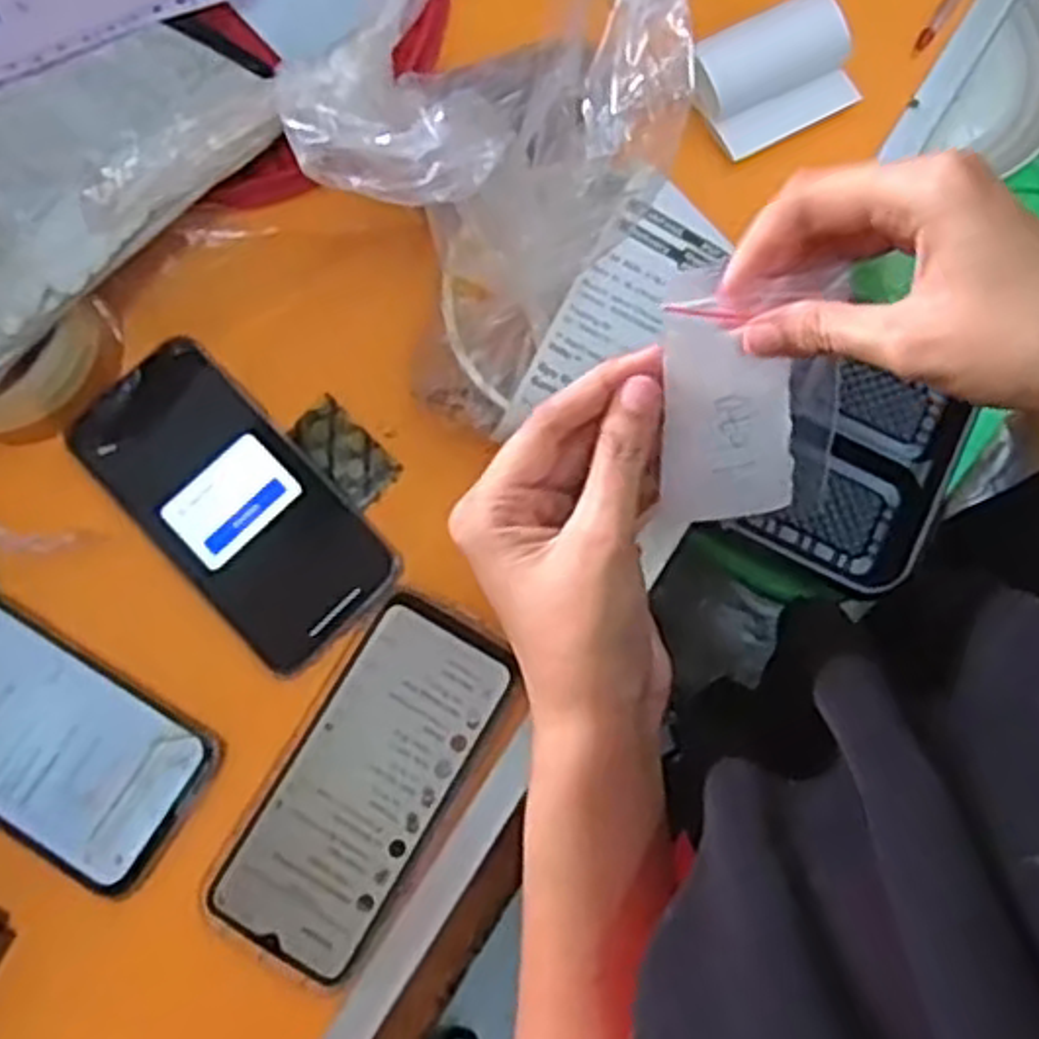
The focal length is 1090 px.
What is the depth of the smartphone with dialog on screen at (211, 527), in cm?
53.9
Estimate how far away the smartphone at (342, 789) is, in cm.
50.1
